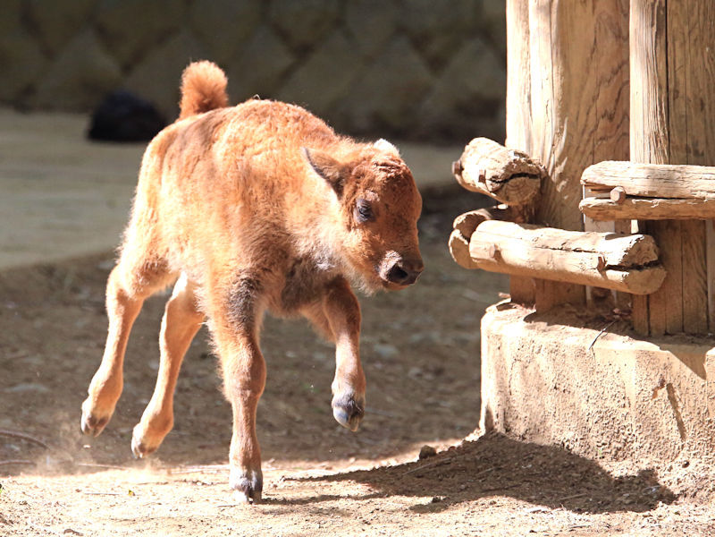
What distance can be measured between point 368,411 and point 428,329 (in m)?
2.83

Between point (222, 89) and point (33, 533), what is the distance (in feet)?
11.6

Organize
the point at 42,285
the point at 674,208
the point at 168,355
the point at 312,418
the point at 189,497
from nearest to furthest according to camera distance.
1. the point at 674,208
2. the point at 189,497
3. the point at 168,355
4. the point at 312,418
5. the point at 42,285

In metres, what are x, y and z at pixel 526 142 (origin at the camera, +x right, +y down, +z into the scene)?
(0.69, -0.51, 8.61)

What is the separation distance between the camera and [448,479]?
8.46m

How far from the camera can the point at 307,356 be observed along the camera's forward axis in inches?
535

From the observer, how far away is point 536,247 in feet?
26.2

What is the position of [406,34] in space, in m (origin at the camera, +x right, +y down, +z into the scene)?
(0.59, -2.82, 25.47)

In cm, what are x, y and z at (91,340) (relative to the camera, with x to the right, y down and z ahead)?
(-165, 45, 1309)

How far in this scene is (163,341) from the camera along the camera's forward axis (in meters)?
10.2

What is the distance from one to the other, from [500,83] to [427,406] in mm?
12727

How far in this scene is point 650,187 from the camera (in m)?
7.18

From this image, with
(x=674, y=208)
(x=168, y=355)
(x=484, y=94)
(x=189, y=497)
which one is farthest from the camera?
(x=484, y=94)

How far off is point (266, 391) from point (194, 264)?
3811 millimetres

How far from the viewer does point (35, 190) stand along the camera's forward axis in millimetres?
20516

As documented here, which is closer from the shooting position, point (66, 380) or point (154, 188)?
point (154, 188)

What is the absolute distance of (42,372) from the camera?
11984mm

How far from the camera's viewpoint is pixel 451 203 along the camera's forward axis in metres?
21.0

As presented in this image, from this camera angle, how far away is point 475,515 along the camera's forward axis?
7406 millimetres

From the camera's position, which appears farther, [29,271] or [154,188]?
[29,271]

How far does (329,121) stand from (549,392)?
17.8 meters

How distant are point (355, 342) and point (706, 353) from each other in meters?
1.67

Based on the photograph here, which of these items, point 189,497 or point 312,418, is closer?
point 189,497
